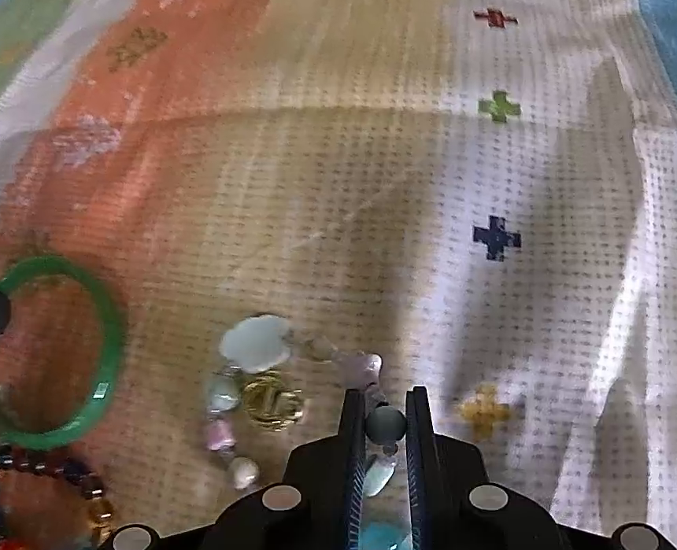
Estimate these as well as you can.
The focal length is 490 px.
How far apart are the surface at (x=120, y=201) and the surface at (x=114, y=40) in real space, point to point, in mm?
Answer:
129
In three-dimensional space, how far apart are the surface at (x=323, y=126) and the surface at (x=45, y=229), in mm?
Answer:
130
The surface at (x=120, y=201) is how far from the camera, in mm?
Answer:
184
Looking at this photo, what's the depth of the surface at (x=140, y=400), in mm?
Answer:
147
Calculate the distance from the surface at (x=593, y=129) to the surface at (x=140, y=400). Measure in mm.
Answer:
189
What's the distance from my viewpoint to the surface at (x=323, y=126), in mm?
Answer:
179
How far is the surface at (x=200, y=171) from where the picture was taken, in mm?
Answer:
181
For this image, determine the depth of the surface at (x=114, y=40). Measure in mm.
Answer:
241
